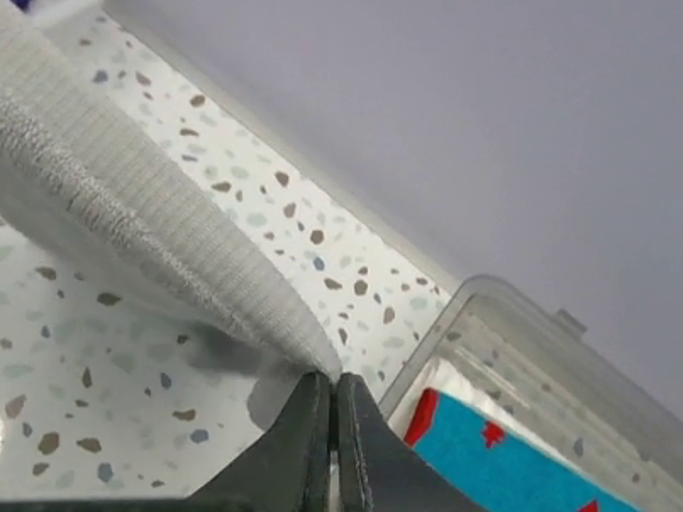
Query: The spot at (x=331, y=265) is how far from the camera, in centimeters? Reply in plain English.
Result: The spot at (x=331, y=265) sits 69.8 cm from the camera.
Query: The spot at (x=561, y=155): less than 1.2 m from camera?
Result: yes
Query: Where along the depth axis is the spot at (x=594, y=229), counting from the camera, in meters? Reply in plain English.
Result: Seen from the camera, the spot at (x=594, y=229) lies at a depth of 0.625 m.
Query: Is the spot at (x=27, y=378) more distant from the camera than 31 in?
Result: no
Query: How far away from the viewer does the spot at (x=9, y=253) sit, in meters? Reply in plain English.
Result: From where the picture was taken, the spot at (x=9, y=253) is about 0.587 m away.
